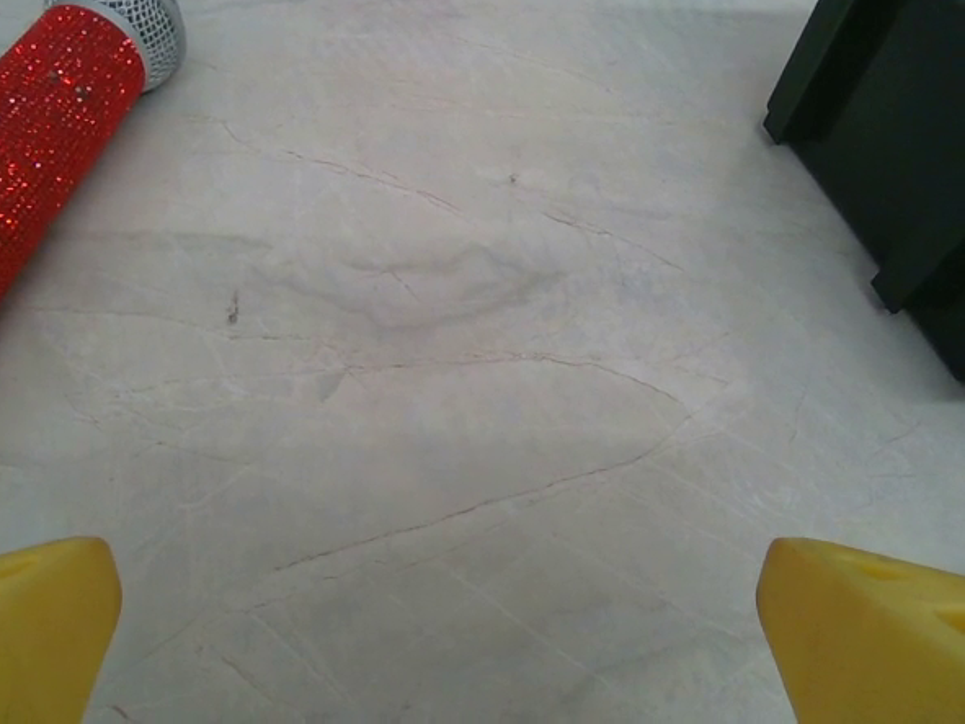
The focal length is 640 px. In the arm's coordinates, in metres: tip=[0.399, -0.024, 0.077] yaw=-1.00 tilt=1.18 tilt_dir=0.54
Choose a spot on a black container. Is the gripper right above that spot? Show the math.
Black container: at (869, 95)
Spot straight below the gripper: (423, 678)
Error right in the picture ~ 0.148 m
Error up in the picture ~ 0.165 m
Picture right, in the arm's axes = (cos(yaw), sin(yaw)) = (cos(-1.00), sin(-1.00)) = (0.540, -0.841)
Picture up, in the arm's axes = (-sin(yaw), cos(yaw)) = (0.841, 0.540)
Move = error right * picture right + error up * picture up = 0.148 * (0.540, -0.841) + 0.165 * (0.841, 0.540) = (0.219, -0.035) m
Target = tip + move = (0.399, -0.024) + (0.219, -0.035) = (0.618, -0.059) m
Length of the move = sqrt(0.219**2 + (-0.035)**2) = 0.222 m
Lined up (within 0.02 m)? 0.222 >= 0.02, so no
